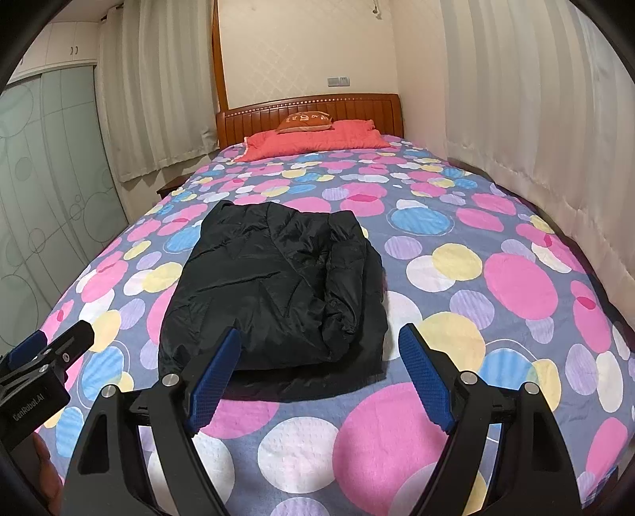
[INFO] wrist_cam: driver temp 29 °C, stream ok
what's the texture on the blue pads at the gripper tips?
fine ridges or bumps
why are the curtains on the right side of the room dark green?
They aren't dark green, they're a pale cream or off-white.
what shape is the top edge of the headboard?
It's a shallow arch, curving gently across the top.
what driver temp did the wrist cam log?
The wrist cam logged a driver temp of 29 °C.
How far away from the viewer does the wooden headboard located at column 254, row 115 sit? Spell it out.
One hundred sixty-five centimetres
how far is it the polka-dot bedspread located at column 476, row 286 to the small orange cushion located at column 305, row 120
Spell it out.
One hundred fifty centimetres
